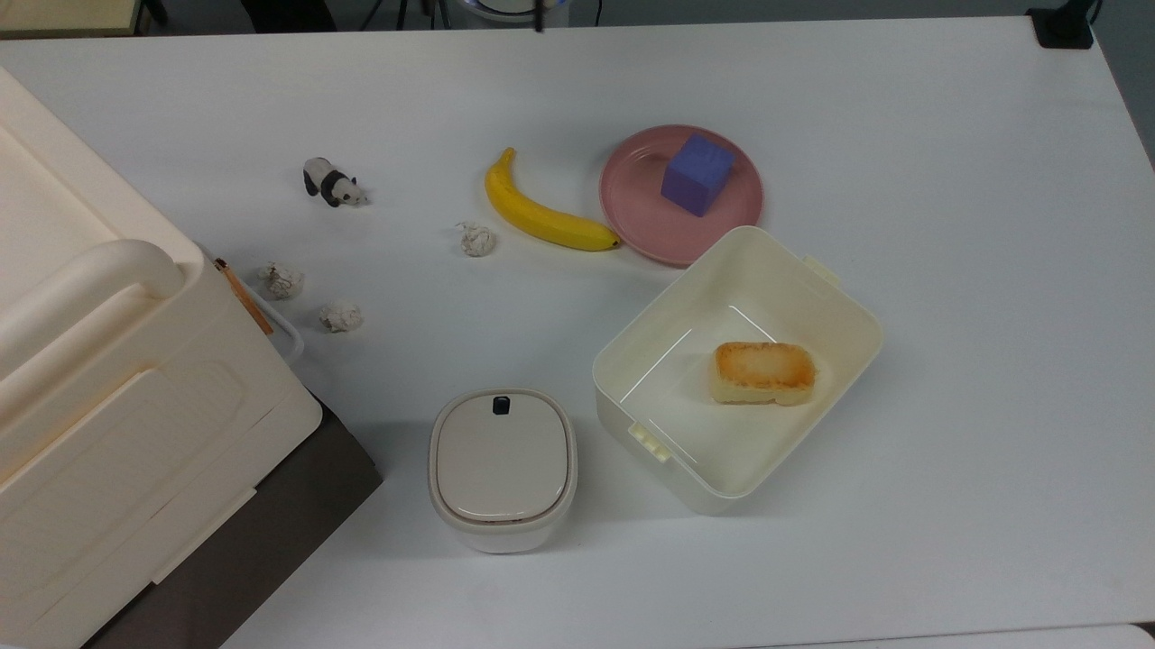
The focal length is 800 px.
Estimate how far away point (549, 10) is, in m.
0.636
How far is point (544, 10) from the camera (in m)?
0.634
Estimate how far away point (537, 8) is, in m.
0.629
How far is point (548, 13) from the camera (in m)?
0.636
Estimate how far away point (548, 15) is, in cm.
63.8
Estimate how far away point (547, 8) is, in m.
0.632
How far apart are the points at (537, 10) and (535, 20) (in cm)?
1.1
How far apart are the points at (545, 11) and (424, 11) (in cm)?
10.0
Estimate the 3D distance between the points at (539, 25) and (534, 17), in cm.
0.9
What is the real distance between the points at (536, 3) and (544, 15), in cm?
1.7
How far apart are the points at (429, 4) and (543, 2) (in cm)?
9.8
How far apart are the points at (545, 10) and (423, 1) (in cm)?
9.8
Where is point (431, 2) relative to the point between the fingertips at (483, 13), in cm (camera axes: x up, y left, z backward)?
1.0, 4.2, 0.0
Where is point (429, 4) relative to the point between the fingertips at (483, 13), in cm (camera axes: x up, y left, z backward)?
0.7, 4.3, 0.3
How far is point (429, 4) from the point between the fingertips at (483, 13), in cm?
4.4
